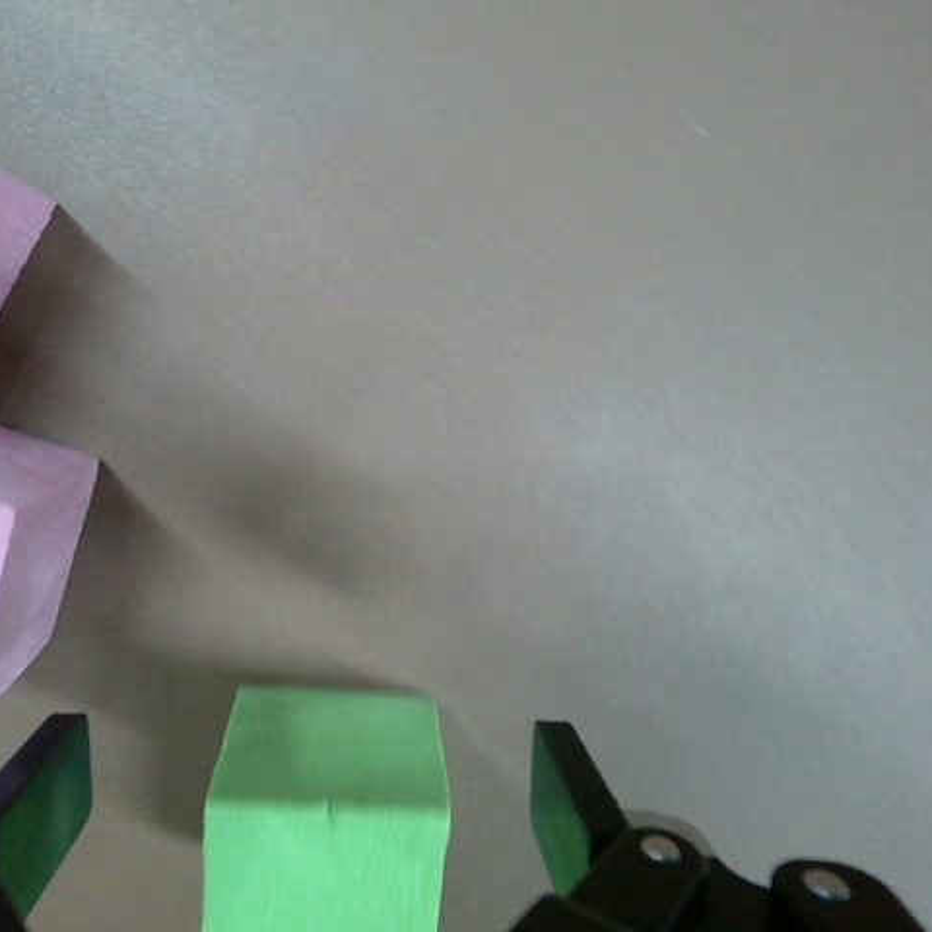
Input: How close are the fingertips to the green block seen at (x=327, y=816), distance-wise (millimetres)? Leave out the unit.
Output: 21
